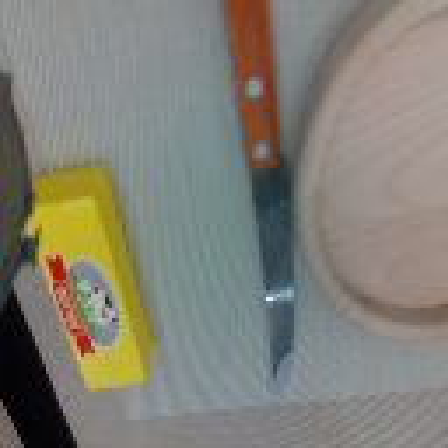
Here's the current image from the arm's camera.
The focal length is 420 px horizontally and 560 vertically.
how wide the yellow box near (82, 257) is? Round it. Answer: About 0.04 metres, judging by the image.
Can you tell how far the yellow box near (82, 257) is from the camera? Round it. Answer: That's 0.21 metres.
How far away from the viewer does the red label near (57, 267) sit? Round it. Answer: The depth is 0.21 metres.
